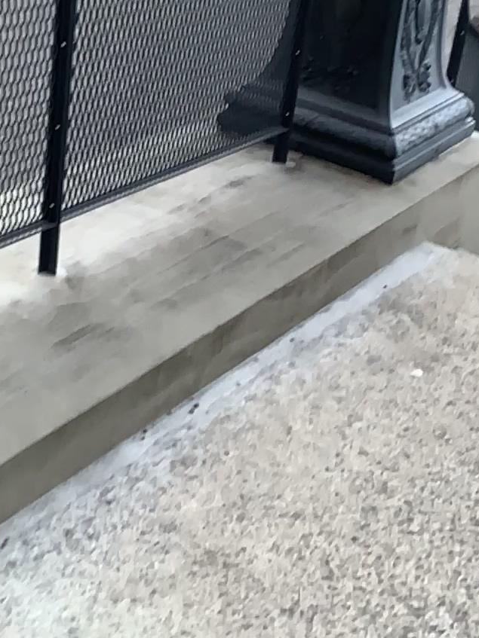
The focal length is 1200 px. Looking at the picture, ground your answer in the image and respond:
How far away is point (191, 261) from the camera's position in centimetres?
298

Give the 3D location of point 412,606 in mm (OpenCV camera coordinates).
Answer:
(305, 504, 2198)

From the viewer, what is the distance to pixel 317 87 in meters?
3.60

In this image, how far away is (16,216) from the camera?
2690 millimetres

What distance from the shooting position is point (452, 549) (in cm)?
236

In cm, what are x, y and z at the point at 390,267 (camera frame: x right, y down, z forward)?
(43, -15, 347)

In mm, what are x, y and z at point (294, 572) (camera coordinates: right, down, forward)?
(97, 456, 2231)

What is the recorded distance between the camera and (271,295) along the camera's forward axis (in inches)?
116

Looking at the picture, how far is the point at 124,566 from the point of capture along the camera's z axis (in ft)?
7.14

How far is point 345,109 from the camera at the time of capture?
11.8 feet

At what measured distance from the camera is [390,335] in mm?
3115

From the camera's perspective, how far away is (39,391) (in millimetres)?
2383
